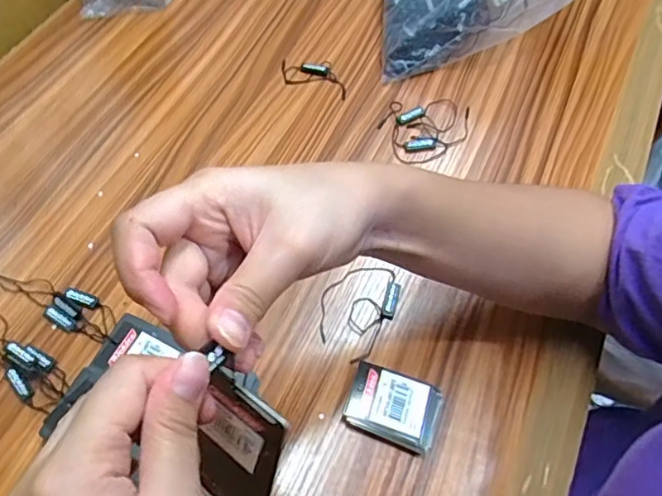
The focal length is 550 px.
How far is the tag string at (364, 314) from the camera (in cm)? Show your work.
Opposite edges: (358, 265), (358, 363)
Physical size ~ 7.3 cm
Size in pixels = 363 - 265 = 98 px
Depth = focal length * physical size / size in pixels = 550 * 7.3 / 98 = 41.0 cm
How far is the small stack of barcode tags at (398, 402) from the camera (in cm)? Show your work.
Opposite edges: (349, 391), (436, 424)
Physical size ~ 6.2 cm
Size in pixels = sqrt((436 - 349)**2 + (424 - 391)**2) = 93 px
Depth = focal length * physical size / size in pixels = 550 * 6.2 / 93 = 36.7 cm
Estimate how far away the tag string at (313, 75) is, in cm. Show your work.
Opposite edges: (280, 69), (345, 86)
Physical size ~ 6.8 cm
Size in pixels = sqrt((345 - 280)**2 + (86 - 69)**2) = 67 px
Depth = focal length * physical size / size in pixels = 550 * 6.8 / 67 = 55.8 cm
